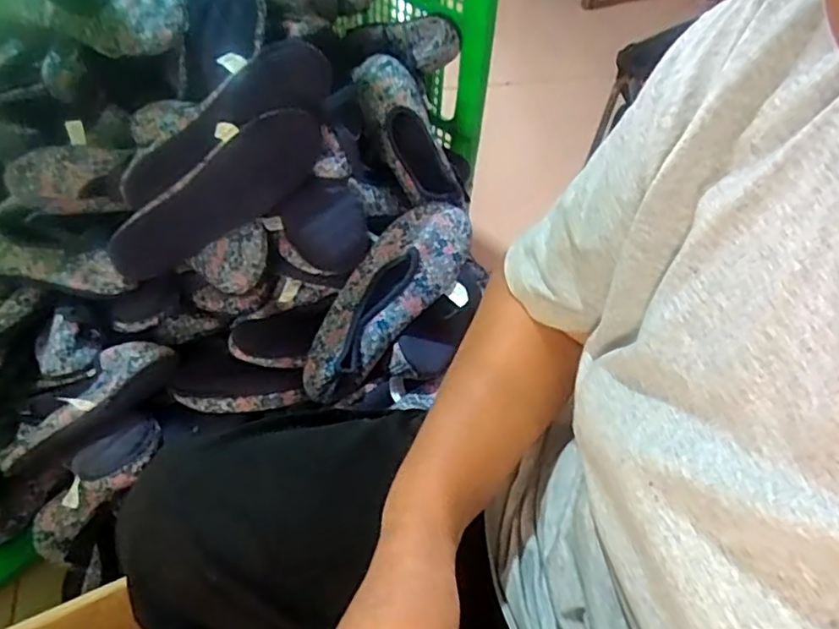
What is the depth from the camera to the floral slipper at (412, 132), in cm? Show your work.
Edge pixels: (367, 58), (431, 201)
True size parallel to the image plane ~ 21.3 cm
Size in pixels = sqrt((431 - 367)**2 + (201 - 58)**2) = 157 px
Focal length ~ 640 px
Distance = focal length * true size / size in pixels = 640 * 21.3 / 157 = 86.8 cm
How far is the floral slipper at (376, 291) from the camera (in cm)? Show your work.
Edge pixels: (467, 211), (303, 385)
True size parallel to the image plane ~ 26.5 cm
Size in pixels = sqrt((467 - 303)**2 + (385 - 211)**2) = 239 px
Distance = focal length * true size / size in pixels = 640 * 26.5 / 239 = 71.0 cm
